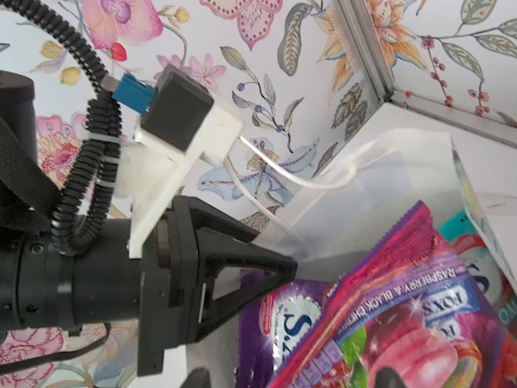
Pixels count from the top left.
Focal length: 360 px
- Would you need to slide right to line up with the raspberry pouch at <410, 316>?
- Yes.
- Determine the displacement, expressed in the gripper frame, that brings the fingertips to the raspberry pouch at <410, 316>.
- 7.5 cm to the right / 7.5 cm down / 9.5 cm forward.
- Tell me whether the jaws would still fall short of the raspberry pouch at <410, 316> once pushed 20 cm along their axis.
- No.
